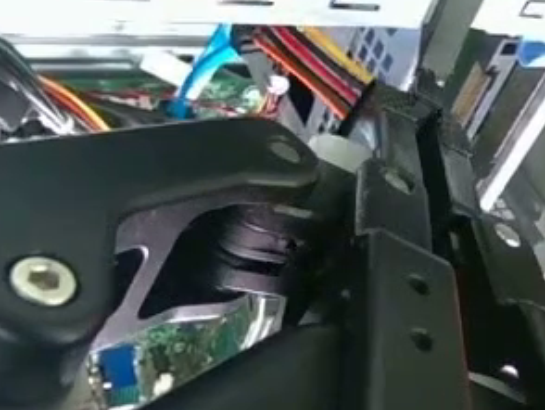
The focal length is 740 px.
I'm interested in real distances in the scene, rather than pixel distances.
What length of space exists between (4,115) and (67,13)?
3.14 inches

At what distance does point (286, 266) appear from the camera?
0.118m

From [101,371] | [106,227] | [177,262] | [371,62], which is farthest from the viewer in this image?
[101,371]

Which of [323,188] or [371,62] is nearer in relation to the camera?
[323,188]

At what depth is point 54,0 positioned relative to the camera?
0.120 metres

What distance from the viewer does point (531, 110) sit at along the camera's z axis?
0.211 m

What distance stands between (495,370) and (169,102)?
221 mm

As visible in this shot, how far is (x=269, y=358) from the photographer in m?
0.084

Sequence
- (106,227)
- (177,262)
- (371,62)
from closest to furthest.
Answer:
(106,227) < (177,262) < (371,62)

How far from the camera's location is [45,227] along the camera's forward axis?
83mm

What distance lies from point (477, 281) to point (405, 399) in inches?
1.85

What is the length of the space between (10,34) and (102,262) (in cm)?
26.0

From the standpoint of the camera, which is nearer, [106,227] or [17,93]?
[106,227]

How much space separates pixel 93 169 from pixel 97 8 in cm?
4.1

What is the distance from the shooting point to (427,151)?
0.490 ft

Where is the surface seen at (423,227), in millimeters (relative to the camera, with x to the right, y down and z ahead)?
(24, 4, 115)

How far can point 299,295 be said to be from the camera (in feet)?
0.395

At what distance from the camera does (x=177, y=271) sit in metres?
0.114

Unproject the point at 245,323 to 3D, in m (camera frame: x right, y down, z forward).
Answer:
(-0.013, 0.063, 0.399)

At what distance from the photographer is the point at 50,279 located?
77 millimetres

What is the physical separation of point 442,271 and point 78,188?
0.048m

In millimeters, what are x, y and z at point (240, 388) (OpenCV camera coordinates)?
(-3, 19, 79)

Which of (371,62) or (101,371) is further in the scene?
(101,371)
